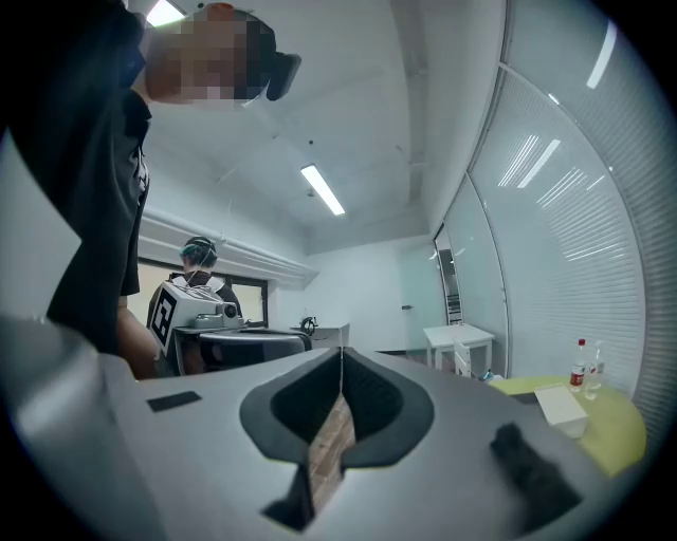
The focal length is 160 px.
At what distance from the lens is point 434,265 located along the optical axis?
3.065m

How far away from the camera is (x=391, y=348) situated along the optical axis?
307.4 cm

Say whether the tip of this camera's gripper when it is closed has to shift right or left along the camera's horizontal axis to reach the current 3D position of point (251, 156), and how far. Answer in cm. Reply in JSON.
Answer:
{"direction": "left", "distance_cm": 123.6}

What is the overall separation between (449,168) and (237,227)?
3.201 m

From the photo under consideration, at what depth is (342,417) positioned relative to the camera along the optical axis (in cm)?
136.1

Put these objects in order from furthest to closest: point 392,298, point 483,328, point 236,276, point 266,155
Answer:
point 392,298 > point 236,276 > point 266,155 > point 483,328

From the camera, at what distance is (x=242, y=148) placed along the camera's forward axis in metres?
1.728

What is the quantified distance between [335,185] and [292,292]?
8.099ft

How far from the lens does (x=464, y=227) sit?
5.398 ft

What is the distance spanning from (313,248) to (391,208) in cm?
219.3

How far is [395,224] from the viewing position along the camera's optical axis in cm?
351.0

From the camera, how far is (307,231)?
13.680 ft

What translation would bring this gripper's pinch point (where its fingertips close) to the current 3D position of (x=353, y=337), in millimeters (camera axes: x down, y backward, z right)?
(1464, -3258, 319)

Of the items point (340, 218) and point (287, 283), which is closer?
point (287, 283)

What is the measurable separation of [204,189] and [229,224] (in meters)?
0.644

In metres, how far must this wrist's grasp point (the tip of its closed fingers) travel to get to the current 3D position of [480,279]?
2.037

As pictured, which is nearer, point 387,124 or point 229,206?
point 387,124

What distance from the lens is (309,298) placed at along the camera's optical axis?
12.674 ft

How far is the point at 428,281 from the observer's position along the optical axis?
10.001 ft

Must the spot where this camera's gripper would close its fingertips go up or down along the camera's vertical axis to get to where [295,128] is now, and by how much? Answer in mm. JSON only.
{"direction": "up", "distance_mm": 1947}

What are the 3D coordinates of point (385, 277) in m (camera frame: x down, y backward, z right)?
(0.175, -3.367, 0.990)

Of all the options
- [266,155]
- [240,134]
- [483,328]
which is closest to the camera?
[483,328]

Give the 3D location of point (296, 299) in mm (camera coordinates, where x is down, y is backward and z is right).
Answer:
(713, -3639, -1011)

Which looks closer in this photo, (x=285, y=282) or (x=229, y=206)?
(x=229, y=206)

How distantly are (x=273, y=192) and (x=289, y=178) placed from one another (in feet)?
1.594

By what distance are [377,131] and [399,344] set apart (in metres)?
3.821

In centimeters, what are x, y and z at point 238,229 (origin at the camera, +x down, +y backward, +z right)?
(-64.6, -231.0, -165.1)
